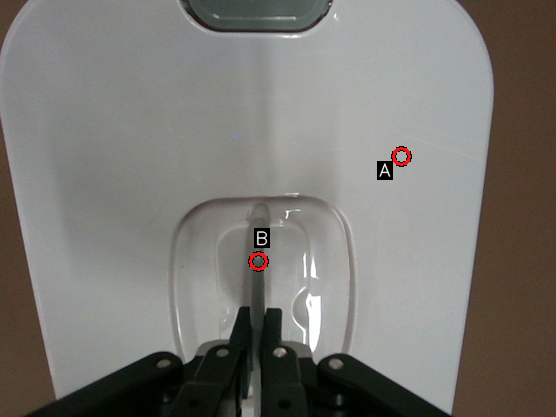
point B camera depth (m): 0.173
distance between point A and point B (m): 0.100
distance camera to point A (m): 0.192
